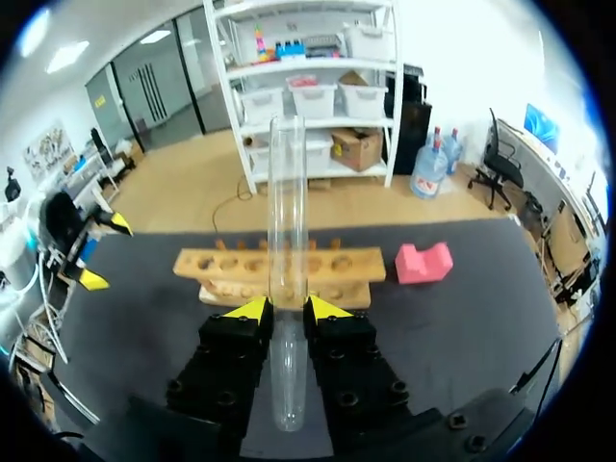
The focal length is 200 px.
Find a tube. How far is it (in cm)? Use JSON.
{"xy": [287, 235], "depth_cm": 11.7}
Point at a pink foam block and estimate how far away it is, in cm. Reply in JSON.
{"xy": [428, 265], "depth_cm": 24.5}
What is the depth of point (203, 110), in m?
2.71
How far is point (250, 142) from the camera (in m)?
1.32
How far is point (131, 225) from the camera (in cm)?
165.8
